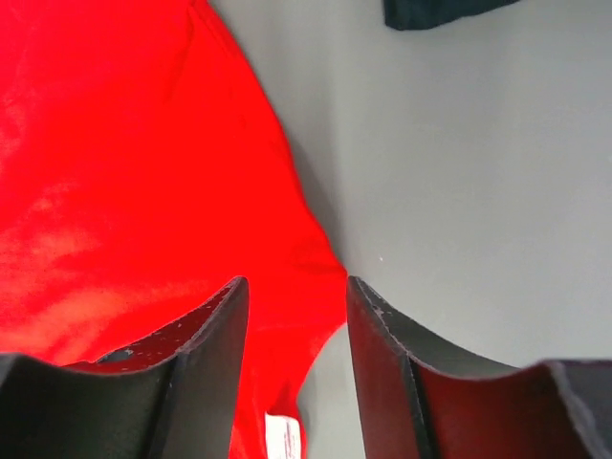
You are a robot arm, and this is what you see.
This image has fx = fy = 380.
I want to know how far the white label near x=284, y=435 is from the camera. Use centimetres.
The white label near x=284, y=435 sits about 19.5 centimetres away.
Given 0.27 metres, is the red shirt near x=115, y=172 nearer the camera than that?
Yes.
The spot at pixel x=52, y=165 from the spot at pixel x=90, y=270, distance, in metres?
It comes to 0.055 metres.
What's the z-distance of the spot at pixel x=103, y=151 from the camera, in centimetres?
Somewhere near 17.9 centimetres.
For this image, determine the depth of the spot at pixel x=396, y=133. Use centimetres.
17.6 centimetres.
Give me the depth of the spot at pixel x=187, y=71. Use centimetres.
Around 17.1 centimetres.
